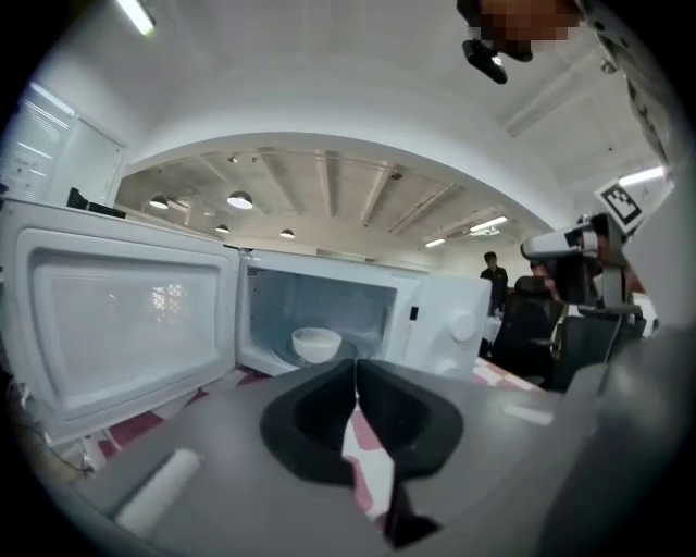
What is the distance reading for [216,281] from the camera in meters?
0.24

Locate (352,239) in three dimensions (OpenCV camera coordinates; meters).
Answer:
(0.105, -1.549, 6.440)

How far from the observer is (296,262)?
0.28m

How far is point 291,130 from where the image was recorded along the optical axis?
1.06 meters

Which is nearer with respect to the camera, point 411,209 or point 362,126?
point 362,126

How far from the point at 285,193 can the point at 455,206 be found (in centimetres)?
501.1

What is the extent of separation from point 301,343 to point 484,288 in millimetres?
324

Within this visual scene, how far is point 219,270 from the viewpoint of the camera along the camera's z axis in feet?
0.78

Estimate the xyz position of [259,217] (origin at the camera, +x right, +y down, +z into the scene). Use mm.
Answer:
(-3699, -2512, 5962)

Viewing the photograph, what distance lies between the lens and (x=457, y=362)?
0.667 ft

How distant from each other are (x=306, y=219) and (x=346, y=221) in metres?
1.63

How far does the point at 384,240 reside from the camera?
654.4 centimetres

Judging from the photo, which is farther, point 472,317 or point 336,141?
point 336,141

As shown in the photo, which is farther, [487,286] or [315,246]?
[315,246]

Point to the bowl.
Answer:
[318,343]

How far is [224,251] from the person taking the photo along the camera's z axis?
24.1cm

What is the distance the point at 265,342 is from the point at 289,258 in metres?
0.22

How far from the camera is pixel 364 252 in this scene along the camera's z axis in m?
6.48
